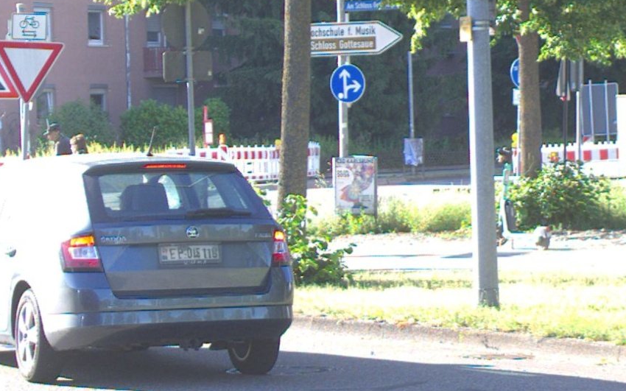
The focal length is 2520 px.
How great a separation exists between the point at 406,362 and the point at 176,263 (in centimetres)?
222

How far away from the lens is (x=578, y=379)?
15.4 m

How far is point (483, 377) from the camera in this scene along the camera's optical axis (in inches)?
614

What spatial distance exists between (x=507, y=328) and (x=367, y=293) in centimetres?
343

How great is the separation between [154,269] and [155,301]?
196 millimetres

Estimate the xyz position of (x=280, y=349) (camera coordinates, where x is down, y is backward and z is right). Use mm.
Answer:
(980, -16191, -208)

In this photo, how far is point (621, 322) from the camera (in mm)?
17698

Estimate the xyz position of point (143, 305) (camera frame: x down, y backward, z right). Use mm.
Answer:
(656, -15101, -1016)

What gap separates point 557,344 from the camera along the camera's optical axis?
17578mm

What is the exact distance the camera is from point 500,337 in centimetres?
1840

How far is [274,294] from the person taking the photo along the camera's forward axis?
15.4 metres

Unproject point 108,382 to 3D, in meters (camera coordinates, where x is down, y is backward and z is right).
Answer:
(1.15, -15.62, -1.27)

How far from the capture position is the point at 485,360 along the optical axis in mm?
16807

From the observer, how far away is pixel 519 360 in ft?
55.0

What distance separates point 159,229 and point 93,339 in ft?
2.62

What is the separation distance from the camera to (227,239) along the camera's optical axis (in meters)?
15.3

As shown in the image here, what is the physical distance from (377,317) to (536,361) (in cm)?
318
